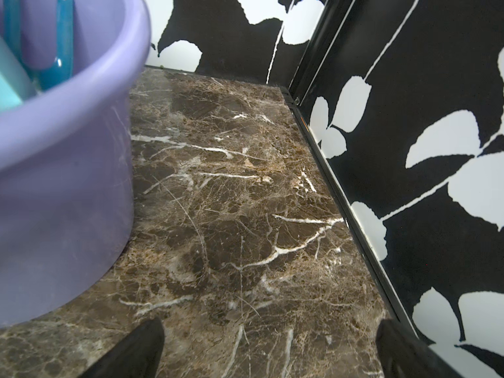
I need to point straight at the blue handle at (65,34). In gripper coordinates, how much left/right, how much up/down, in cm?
Left 13.3 cm / up 11.5 cm

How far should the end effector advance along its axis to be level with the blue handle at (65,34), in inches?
4.3 in

